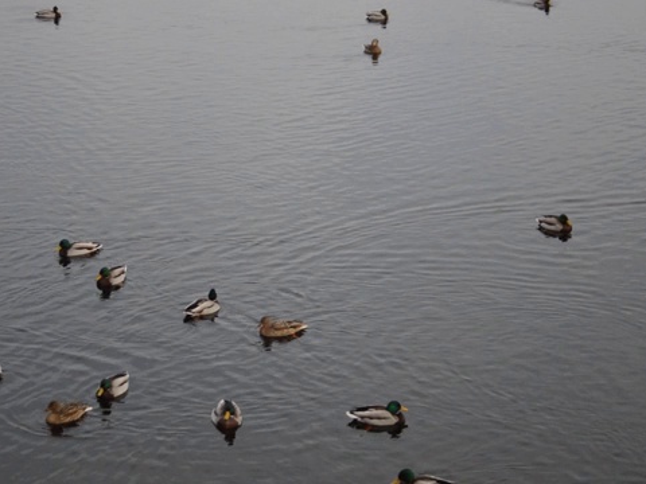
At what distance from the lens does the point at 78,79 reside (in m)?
63.2

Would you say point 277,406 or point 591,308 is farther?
point 591,308

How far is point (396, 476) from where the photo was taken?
28162mm

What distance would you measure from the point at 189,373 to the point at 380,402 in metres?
5.33

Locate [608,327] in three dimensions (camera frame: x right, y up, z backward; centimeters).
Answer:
(848, -254, -3610)

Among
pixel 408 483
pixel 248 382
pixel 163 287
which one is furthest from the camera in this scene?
pixel 163 287

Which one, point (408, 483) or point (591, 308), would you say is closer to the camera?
point (408, 483)

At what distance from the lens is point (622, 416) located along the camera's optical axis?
30.9 meters

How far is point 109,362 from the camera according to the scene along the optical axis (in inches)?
1310

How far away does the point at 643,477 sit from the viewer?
93.0 ft

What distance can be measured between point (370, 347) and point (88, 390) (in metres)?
8.08

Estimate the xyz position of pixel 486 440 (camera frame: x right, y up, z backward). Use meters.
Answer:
(3.99, -4.85, -29.66)

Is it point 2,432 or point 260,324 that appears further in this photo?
point 260,324

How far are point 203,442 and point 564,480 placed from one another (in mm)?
8607

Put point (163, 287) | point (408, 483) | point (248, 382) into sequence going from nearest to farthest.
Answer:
point (408, 483) → point (248, 382) → point (163, 287)

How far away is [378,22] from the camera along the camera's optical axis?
78.5m

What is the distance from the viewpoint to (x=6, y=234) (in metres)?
42.6

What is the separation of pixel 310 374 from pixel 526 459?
22.1 feet

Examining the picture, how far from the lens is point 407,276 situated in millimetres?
39747

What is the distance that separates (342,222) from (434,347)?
10.4m

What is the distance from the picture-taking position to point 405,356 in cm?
3399

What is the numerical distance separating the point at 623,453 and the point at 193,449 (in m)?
10.4

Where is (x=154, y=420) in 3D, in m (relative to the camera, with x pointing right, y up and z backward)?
(-4.25, -4.49, -30.41)
